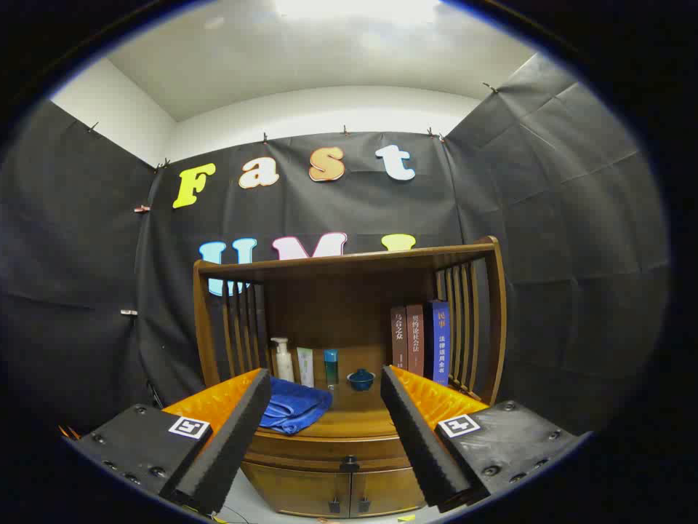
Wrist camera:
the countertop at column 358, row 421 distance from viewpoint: 39 cm.
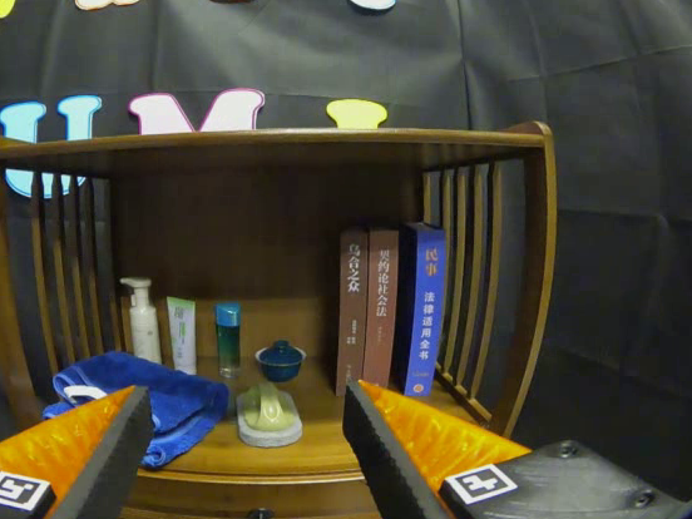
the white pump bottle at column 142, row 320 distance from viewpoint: 57 cm.
